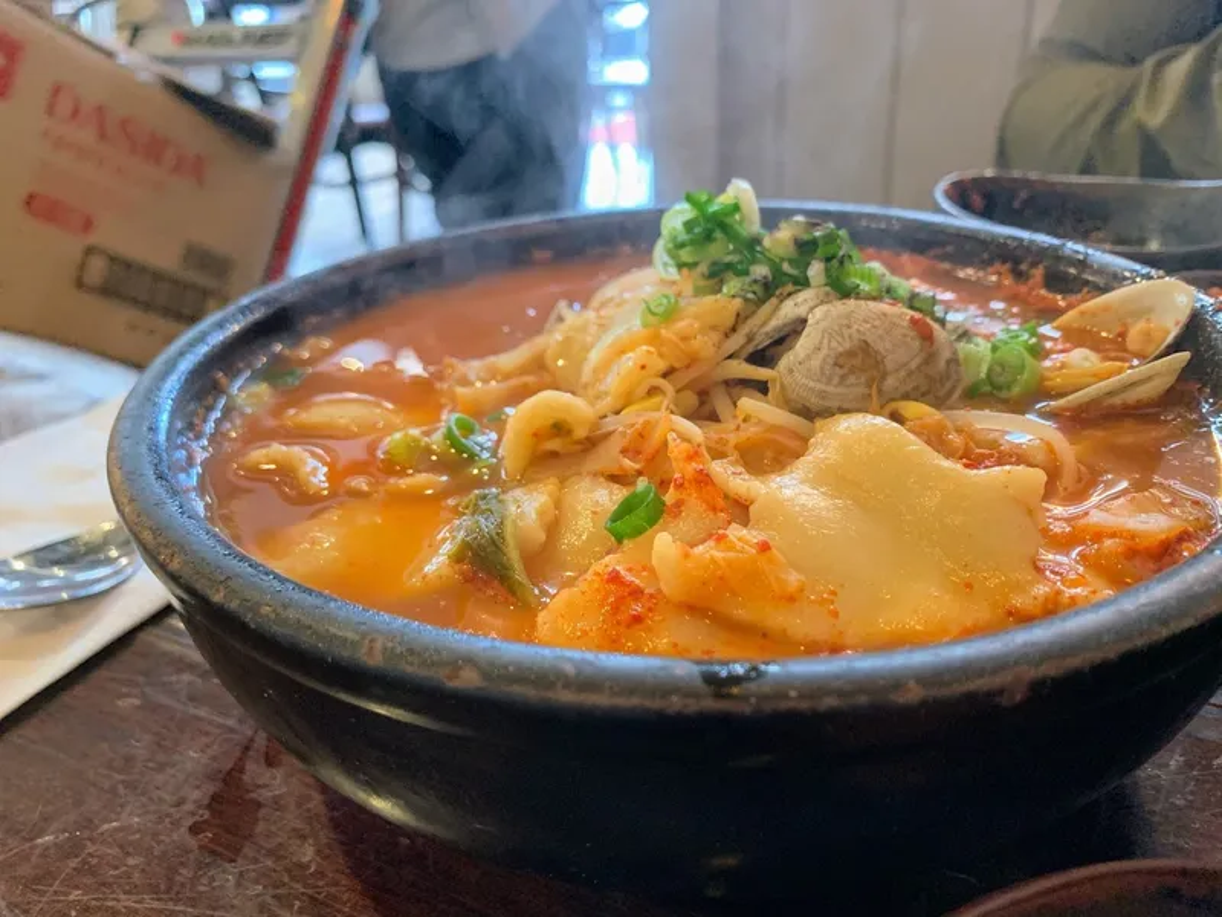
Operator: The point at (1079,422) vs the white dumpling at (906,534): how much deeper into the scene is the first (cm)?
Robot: 6.6 centimeters
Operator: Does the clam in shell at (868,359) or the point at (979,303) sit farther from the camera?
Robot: the point at (979,303)
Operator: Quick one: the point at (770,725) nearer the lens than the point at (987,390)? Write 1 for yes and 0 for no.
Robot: 1
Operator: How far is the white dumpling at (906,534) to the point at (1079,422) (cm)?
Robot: 8.6 centimeters
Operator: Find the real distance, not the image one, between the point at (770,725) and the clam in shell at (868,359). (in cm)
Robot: 11.9 centimeters
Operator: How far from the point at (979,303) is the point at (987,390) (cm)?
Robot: 6.5 centimeters
